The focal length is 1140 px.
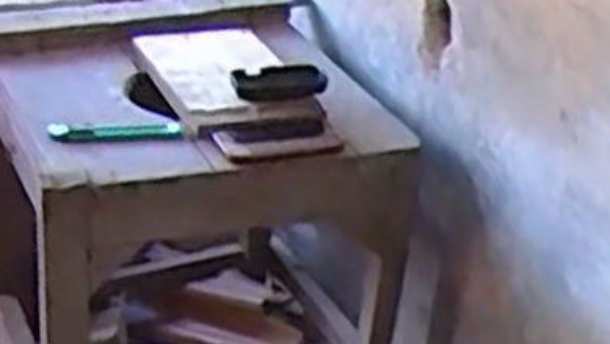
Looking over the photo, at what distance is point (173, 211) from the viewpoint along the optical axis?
1.223m

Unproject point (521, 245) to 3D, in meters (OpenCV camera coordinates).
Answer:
(0.235, 0.080, 1.225)

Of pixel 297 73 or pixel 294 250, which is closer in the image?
pixel 297 73

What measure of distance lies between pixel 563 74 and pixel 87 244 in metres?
0.541

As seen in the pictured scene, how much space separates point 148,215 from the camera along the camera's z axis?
1.224m

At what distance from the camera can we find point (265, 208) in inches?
51.10

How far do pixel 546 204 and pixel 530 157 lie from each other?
0.071m

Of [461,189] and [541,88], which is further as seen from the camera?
[461,189]

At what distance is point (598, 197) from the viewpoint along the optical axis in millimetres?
1100

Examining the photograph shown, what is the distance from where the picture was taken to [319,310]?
1.851 meters

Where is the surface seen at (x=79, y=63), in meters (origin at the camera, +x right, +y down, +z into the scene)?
(-0.283, -0.135, 1.440)

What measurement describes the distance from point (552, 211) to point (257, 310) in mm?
706

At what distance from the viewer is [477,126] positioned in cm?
123.2

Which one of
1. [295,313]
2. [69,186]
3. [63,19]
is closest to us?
[69,186]

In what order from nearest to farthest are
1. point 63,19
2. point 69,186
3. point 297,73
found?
point 69,186 < point 297,73 < point 63,19

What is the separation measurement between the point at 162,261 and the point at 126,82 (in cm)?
37.4

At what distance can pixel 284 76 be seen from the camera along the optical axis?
1.317 meters

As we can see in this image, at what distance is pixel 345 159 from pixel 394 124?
0.425 feet

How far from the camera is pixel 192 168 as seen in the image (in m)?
1.227

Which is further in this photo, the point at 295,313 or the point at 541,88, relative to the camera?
the point at 295,313

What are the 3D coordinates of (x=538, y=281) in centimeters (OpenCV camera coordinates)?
(25.2, 11.8, 121.7)

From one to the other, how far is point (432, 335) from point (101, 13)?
2.034 feet

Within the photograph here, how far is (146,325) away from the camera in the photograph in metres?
1.722
